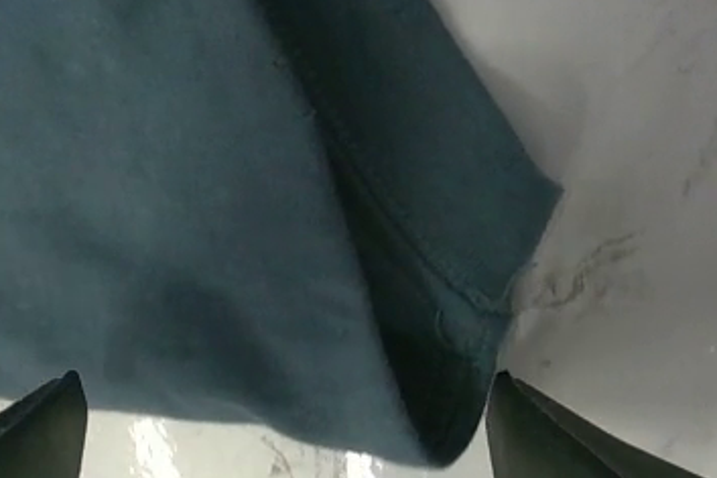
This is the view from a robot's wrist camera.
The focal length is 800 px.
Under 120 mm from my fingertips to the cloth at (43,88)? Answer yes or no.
yes

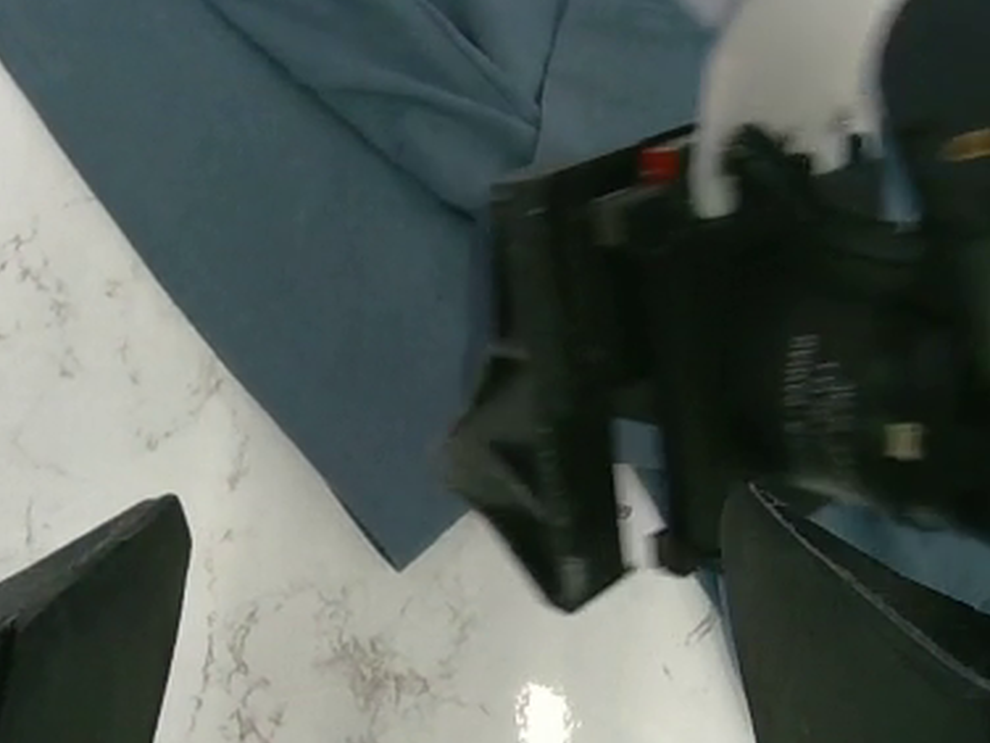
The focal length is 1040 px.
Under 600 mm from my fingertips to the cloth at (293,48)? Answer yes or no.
yes

